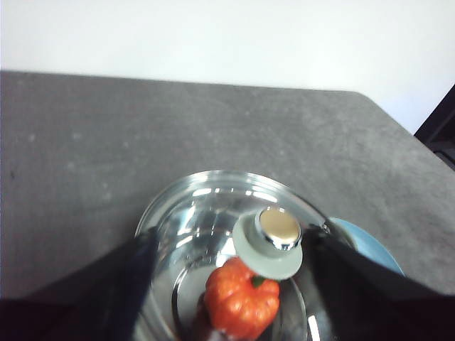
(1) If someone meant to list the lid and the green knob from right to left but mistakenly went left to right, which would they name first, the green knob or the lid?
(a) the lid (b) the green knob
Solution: (a) the lid
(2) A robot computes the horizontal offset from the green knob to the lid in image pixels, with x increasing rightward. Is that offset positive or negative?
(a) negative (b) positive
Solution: (a) negative
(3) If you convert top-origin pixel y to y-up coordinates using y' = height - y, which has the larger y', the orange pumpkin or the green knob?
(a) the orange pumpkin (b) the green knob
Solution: (b) the green knob
